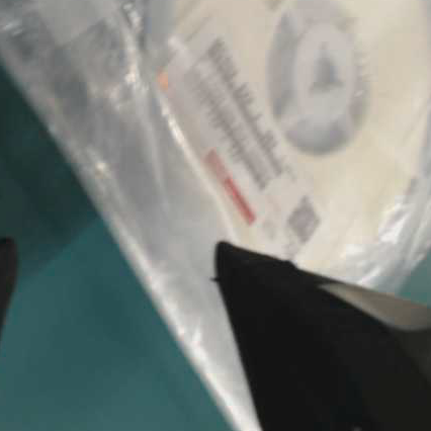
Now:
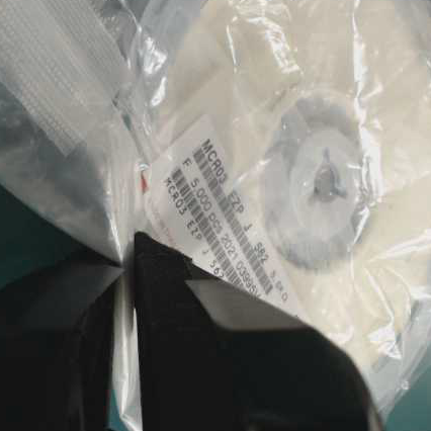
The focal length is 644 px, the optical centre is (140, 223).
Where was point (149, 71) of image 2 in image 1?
out of view
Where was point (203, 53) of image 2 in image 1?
out of view
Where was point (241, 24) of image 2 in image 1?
out of view
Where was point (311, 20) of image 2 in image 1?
out of view
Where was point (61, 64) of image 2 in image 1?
out of view
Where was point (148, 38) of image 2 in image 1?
out of view
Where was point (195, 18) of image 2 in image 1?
out of view
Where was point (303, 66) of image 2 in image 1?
out of view
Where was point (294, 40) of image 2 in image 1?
out of view
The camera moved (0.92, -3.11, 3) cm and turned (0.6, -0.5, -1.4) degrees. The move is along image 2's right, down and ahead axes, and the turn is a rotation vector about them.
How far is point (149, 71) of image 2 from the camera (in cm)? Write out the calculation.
Match in image 1: out of view, so can't triangulate
Estimated depth ≈ 15.8 cm
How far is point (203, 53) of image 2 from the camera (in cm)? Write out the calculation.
Match in image 1: out of view, so can't triangulate
Estimated depth ≈ 16.4 cm
